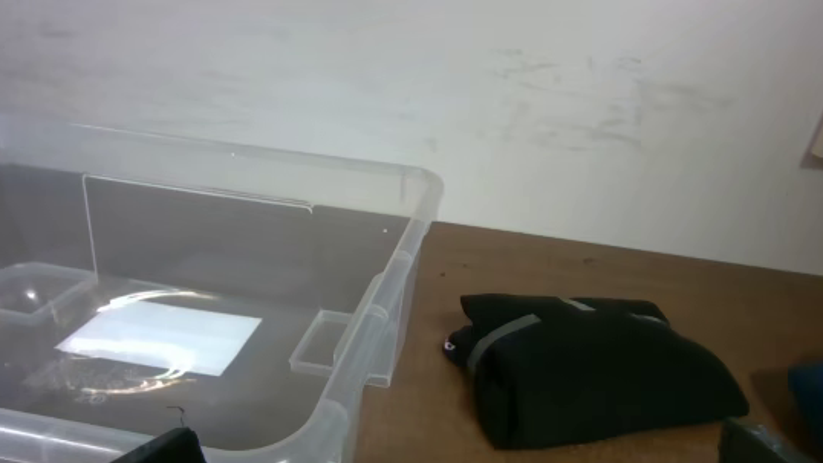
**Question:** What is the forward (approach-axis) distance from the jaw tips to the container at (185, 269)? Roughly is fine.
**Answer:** 12 inches

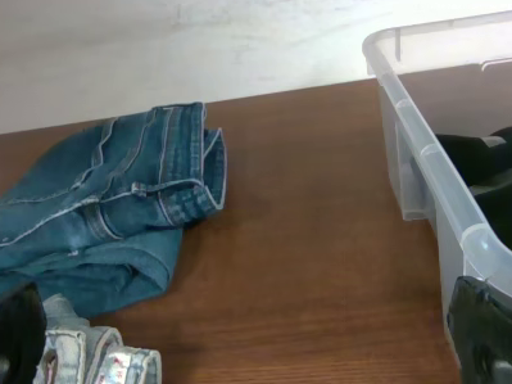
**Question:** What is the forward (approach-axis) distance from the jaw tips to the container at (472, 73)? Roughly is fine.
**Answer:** 11 inches

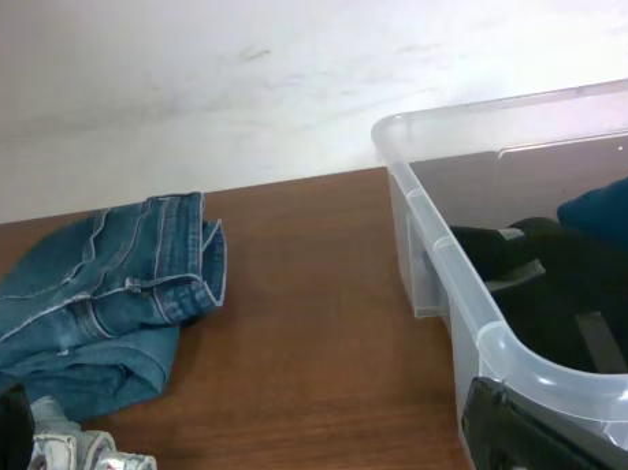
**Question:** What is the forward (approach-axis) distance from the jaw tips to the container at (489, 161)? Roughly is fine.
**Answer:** 11 inches

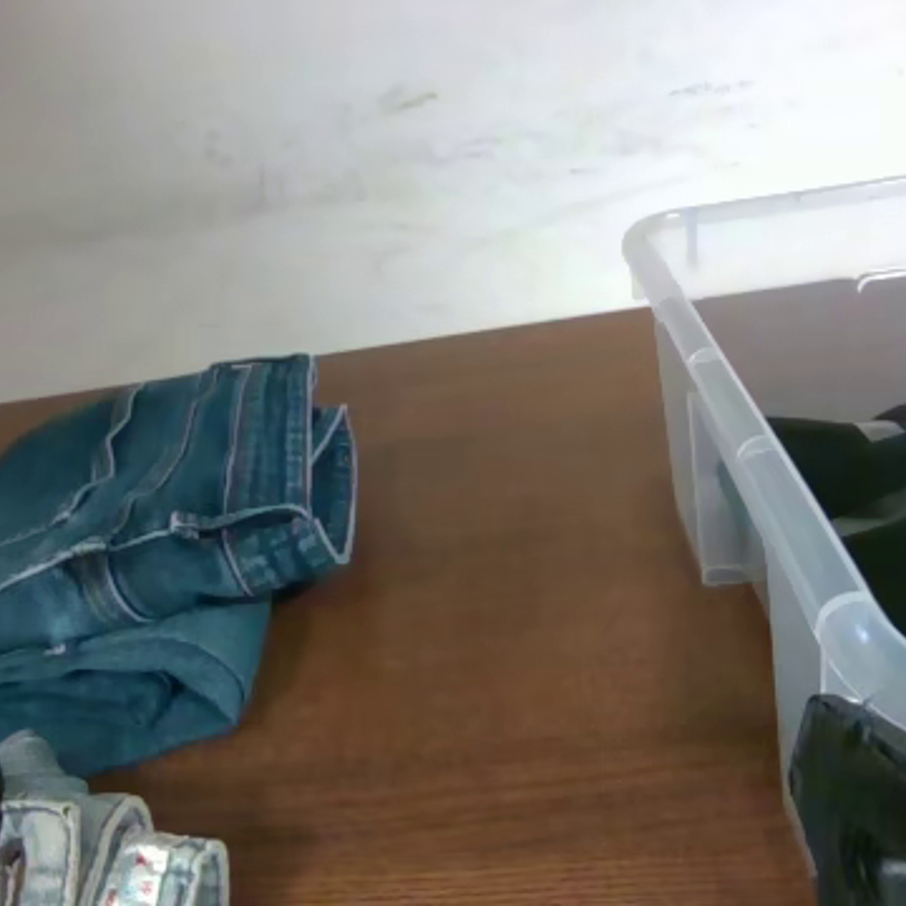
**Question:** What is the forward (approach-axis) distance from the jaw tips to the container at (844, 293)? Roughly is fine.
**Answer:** 11 inches

